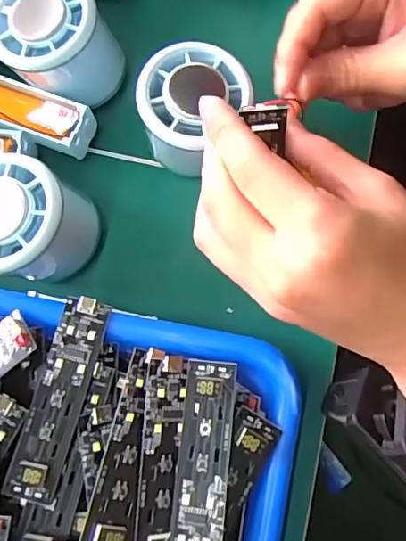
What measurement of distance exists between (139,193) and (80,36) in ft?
0.304

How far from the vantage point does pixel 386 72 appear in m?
0.222

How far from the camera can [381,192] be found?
0.681 feet

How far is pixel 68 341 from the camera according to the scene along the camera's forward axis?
266 mm

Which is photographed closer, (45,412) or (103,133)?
(45,412)

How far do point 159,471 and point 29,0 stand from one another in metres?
0.247

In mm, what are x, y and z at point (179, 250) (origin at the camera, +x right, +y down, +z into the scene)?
(-13, -13, 299)

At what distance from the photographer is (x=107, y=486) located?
0.833 ft

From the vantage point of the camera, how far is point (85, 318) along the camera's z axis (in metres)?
0.266

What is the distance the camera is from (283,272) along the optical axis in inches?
7.53

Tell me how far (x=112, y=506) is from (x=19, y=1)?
25.6cm

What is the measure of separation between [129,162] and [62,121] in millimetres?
46

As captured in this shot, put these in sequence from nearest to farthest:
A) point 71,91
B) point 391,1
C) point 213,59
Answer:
point 391,1
point 213,59
point 71,91

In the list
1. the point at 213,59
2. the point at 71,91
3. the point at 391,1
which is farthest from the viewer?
the point at 71,91

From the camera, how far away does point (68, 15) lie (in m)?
0.260

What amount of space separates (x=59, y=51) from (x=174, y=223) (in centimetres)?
11.1

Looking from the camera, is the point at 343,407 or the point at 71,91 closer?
the point at 343,407

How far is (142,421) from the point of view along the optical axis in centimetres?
26.2

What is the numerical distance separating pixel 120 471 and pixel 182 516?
35mm

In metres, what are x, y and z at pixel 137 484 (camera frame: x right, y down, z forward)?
(-0.029, 0.097, 0.255)

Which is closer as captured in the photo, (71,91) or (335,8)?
(335,8)

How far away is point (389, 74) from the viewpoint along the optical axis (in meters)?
0.221

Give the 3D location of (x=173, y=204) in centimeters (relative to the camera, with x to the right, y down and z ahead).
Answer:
(-1.7, -4.0, 30.1)
